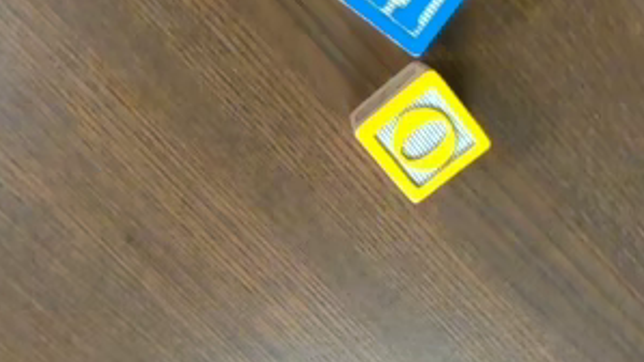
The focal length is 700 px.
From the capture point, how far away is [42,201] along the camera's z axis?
24.8 cm

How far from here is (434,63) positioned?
0.237m

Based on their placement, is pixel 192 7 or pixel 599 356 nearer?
pixel 192 7

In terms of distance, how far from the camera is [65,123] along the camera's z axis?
24.2 centimetres

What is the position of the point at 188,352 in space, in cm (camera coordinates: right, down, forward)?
(-5.1, 6.5, 26.3)

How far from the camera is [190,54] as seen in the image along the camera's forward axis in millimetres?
236

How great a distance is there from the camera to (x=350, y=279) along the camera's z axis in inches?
10.08

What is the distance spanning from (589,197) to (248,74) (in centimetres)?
12.7

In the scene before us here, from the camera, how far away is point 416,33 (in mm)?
203

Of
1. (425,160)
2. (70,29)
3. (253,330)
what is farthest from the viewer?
(253,330)

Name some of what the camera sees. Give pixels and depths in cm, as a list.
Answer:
- yellow block (421, 134): 21.2 cm

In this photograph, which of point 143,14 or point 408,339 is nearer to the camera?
point 143,14

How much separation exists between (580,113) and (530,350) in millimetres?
90

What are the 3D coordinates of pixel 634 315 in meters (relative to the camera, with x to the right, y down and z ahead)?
(0.117, 0.050, 0.260)

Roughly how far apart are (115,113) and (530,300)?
0.164 m

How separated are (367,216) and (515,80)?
0.069 m

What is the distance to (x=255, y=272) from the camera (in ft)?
0.838

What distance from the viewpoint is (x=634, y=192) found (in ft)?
0.817
